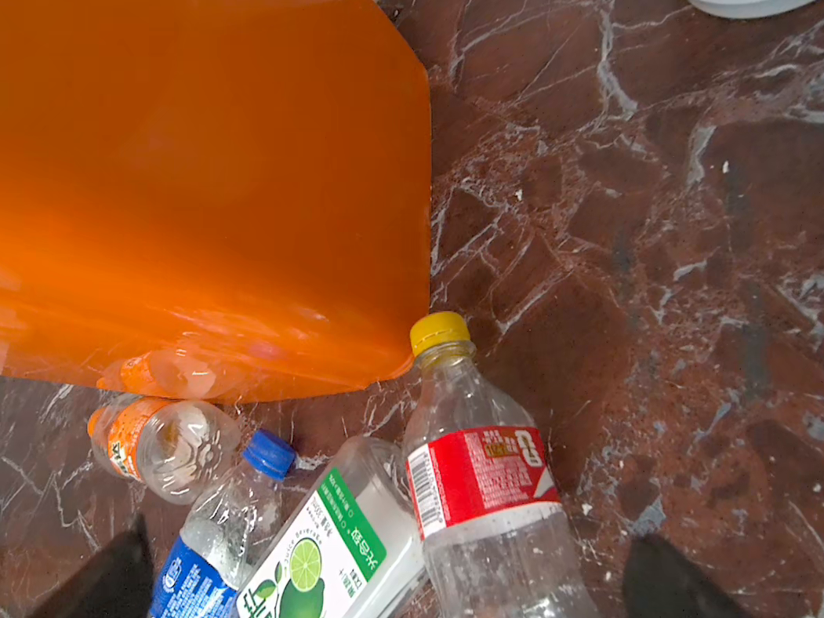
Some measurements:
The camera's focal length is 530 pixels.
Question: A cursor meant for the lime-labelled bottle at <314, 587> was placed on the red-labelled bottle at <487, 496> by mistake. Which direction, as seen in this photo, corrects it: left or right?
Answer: left

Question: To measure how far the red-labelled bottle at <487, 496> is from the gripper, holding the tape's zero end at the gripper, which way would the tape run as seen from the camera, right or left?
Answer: right

